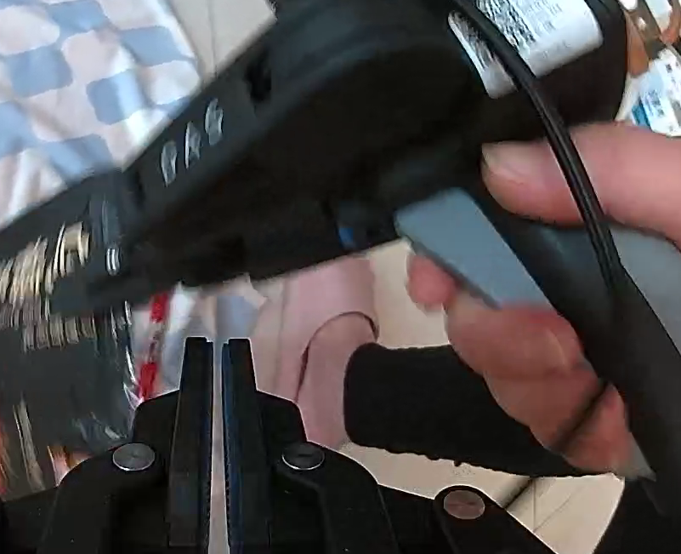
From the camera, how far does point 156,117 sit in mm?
451

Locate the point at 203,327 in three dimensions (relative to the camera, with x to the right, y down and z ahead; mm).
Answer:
(-120, 46, 455)

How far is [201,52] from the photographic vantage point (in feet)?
1.70

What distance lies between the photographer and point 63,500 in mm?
63

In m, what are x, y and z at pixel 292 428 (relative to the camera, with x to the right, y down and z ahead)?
(-0.008, 0.028, 0.095)

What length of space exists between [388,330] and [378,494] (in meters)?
0.56

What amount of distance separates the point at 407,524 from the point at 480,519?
0.45 inches

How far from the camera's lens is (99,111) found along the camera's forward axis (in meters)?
0.42

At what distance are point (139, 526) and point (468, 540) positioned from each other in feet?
0.16

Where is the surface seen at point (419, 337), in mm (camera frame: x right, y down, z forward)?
(105, 79, 678)

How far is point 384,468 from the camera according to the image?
0.59m

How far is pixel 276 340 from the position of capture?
1.694ft

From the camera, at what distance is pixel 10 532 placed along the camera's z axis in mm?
59

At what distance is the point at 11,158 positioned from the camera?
13.90 inches

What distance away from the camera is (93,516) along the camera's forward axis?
0.06 meters
